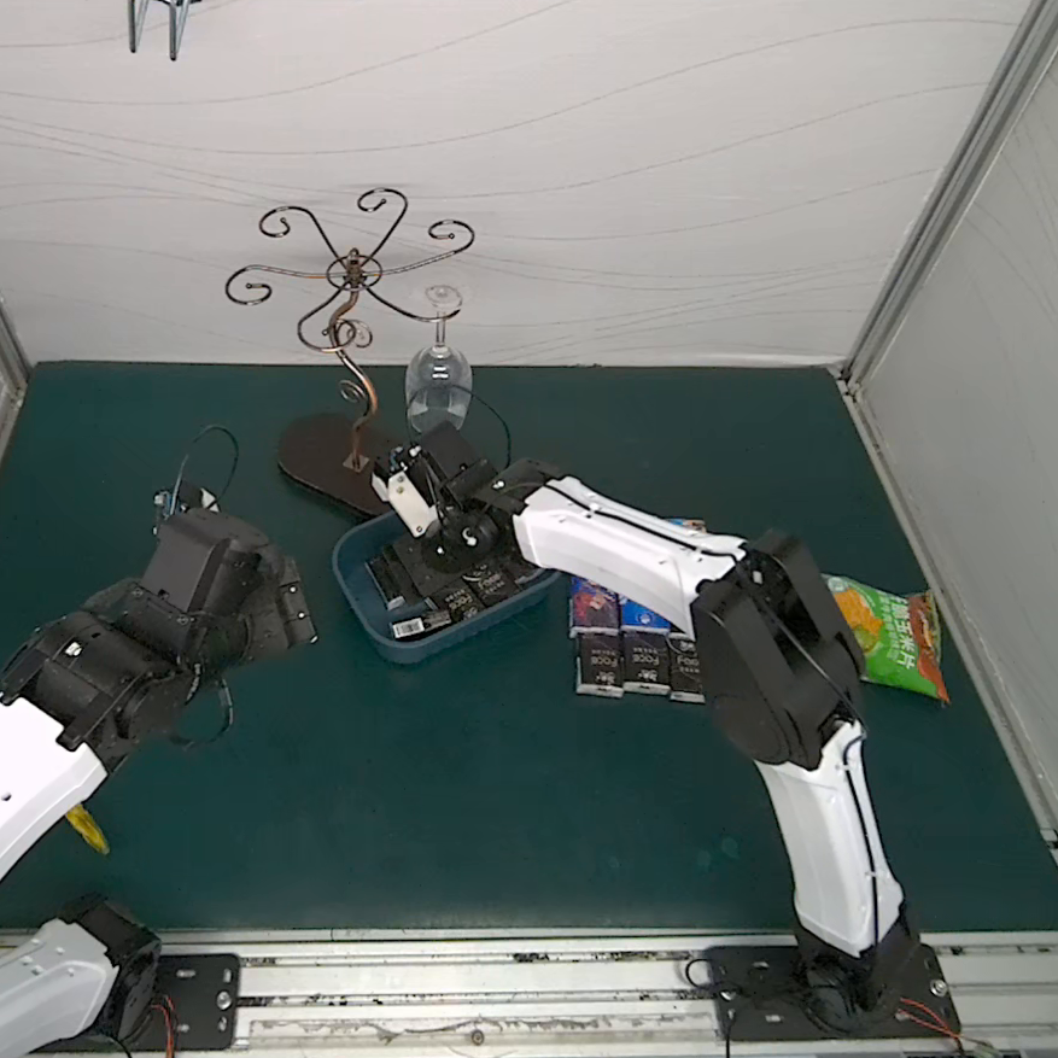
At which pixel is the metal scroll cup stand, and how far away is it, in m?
(335, 325), 0.959 m
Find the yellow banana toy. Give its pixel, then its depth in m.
(79, 818), 0.801 m
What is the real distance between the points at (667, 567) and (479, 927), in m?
0.423
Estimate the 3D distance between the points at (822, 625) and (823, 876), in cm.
19.5
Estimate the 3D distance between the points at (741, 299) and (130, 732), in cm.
98.5
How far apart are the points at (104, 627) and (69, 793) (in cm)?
9.4
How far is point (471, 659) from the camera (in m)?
0.964
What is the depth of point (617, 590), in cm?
63.5
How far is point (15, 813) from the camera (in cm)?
45.0
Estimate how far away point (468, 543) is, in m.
0.724
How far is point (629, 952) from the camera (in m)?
0.789
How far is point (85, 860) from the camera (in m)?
0.826
